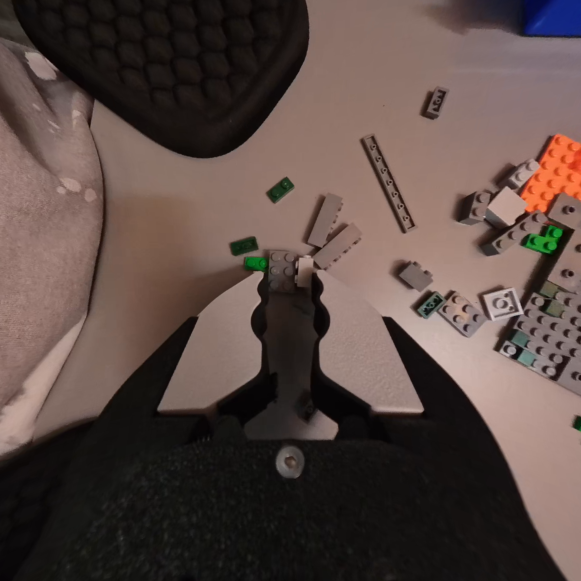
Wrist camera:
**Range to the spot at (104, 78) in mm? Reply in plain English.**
143 mm from the camera.

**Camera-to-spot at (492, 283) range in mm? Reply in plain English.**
Somewhere near 147 mm.

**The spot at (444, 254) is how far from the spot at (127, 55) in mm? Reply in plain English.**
My estimate is 219 mm.

